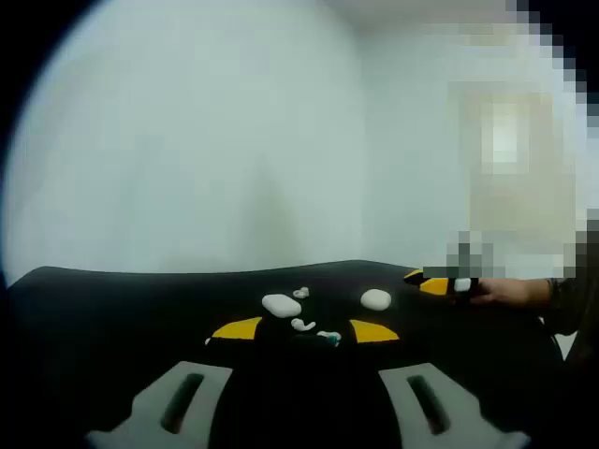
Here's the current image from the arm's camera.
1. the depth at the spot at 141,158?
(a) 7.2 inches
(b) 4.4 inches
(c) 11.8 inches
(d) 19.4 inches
(c) 11.8 inches
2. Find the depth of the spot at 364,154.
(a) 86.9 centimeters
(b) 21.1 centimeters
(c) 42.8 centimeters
(a) 86.9 centimeters
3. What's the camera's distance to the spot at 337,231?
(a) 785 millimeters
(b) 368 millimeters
(a) 785 millimeters
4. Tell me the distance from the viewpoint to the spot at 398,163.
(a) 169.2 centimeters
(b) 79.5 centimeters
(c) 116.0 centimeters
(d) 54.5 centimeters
(b) 79.5 centimeters
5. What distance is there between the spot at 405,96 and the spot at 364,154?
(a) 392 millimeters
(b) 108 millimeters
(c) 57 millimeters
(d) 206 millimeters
(a) 392 millimeters
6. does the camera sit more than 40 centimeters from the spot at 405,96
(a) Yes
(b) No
(a) Yes
